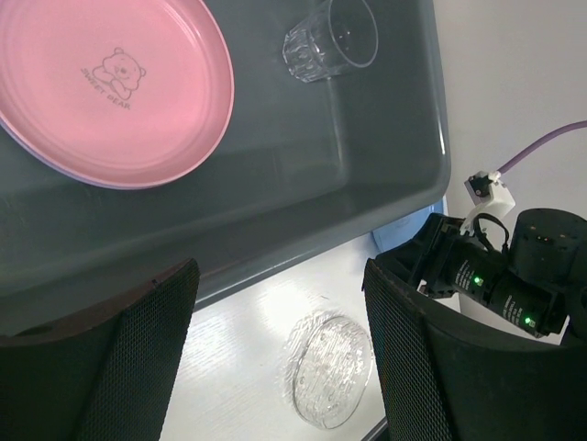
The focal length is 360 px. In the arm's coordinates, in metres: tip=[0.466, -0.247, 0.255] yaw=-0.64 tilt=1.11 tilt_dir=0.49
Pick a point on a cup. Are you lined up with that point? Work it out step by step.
Cup: pixel (330, 41)
Where the gripper would land if it went straight down: (124, 254)
Offset right in the picture ≈ 0.181 m
Offset up in the picture ≈ 0.229 m
Picture right, in the arm's axes = (cos(yaw), sin(yaw)) = (cos(-0.64), sin(-0.64)) = (0.802, -0.597)
Picture up, in the arm's axes = (-sin(yaw), cos(yaw)) = (0.597, 0.802)
Move = offset right × picture right + offset up × picture up = 0.181 × (0.802, -0.597) + 0.229 × (0.597, 0.802) = (0.282, 0.076) m
Goal = tip + move = (0.466, -0.247) + (0.282, 0.076) = (0.748, -0.171) m
Length of the move = √(0.282² + 0.076²) = 0.292 m
Lined up (within 0.02 m)? 0.292 ≥ 0.02, so no
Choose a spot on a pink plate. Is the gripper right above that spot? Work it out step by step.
Pink plate: pixel (110, 87)
Where the gripper would land if it went straight down: (124, 254)
Offset right in the picture ≈ -0.020 m
Offset up in the picture ≈ 0.141 m
Picture right, in the arm's axes = (cos(yaw), sin(yaw)) = (cos(-0.64), sin(-0.64)) = (0.802, -0.597)
Picture up, in the arm's axes = (-sin(yaw), cos(yaw)) = (0.597, 0.802)
Move = offset right × picture right + offset up × picture up = -0.020 × (0.802, -0.597) + 0.141 × (0.597, 0.802) = (0.068, 0.125) m
Goal = tip + move = (0.466, -0.247) + (0.068, 0.125) = (0.534, -0.122) m
Length of the move = √(0.068² + 0.125²) = 0.142 m
Lined up (within 0.02 m)? 0.142 ≥ 0.02, so no
